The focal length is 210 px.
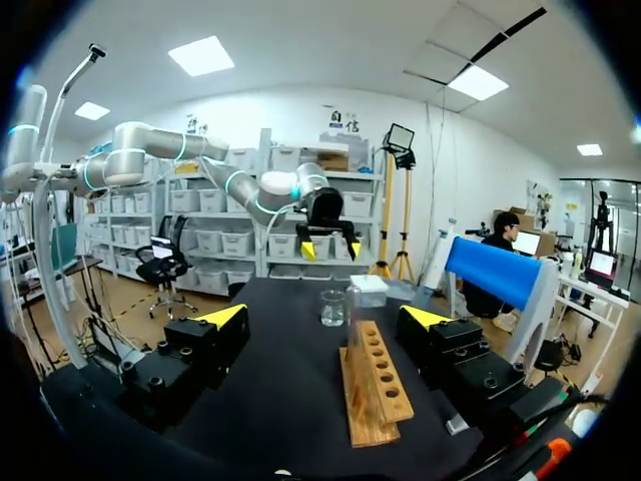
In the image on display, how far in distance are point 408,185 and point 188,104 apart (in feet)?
10.444

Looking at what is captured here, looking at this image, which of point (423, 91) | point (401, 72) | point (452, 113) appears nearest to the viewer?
point (401, 72)

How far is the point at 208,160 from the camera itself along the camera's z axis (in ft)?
2.319

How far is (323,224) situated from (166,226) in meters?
2.024

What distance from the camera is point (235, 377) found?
30.4cm

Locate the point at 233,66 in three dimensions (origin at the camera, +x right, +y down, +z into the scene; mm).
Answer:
(-1026, -1890, 1664)

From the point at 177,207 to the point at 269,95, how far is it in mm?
1782

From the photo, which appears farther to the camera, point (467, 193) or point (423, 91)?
point (467, 193)

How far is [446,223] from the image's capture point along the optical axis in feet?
8.326

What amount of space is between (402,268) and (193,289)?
229.8cm

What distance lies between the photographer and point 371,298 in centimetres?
63.0

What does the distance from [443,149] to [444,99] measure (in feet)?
2.395

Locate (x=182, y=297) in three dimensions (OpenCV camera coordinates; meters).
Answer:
(-1.565, 0.696, 1.877)

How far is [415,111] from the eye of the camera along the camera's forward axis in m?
2.339

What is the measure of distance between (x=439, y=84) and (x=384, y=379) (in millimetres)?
2815

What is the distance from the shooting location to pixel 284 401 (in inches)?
10.47

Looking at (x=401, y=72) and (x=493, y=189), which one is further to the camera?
(x=493, y=189)

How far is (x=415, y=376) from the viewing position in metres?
0.317

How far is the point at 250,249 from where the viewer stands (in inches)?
80.69

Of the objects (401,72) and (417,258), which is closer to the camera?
(401,72)

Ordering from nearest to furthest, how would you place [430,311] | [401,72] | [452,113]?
1. [430,311]
2. [401,72]
3. [452,113]

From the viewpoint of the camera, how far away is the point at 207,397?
0.773ft

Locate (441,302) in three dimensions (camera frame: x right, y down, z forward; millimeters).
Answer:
(1421, 832, 2206)
